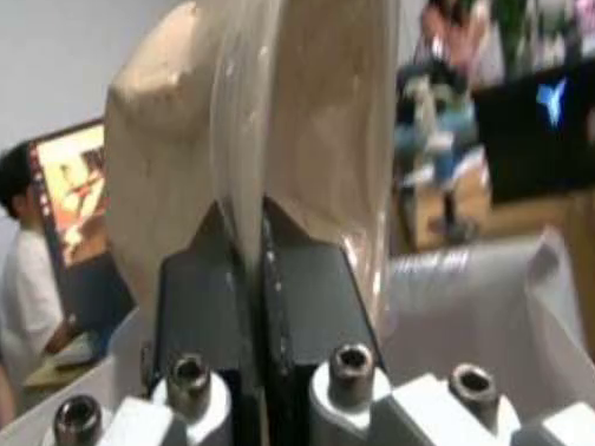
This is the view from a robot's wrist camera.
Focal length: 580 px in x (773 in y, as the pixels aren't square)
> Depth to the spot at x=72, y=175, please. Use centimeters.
about 132.5 cm
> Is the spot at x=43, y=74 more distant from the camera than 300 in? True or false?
false
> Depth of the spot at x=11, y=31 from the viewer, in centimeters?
about 304.6 cm
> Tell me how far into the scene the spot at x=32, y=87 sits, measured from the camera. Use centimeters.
about 313.2 cm
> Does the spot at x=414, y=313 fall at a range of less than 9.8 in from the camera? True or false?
false
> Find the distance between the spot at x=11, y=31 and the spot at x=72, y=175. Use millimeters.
about 2166 mm
